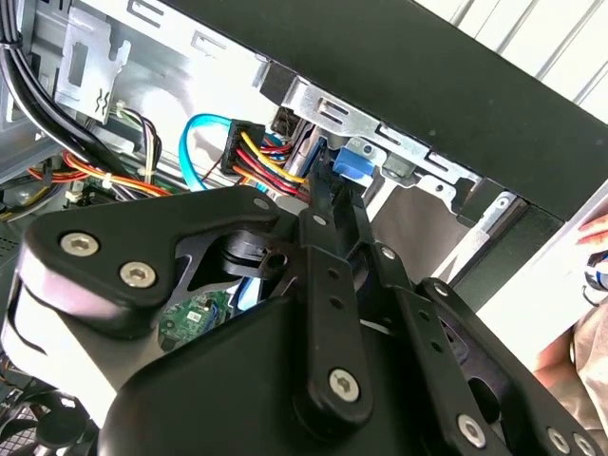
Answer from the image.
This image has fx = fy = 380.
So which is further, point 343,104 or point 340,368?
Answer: point 343,104
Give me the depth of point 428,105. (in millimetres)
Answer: 128 mm
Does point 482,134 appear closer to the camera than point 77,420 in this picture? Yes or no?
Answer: yes
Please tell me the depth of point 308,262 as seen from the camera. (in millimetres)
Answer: 93 mm
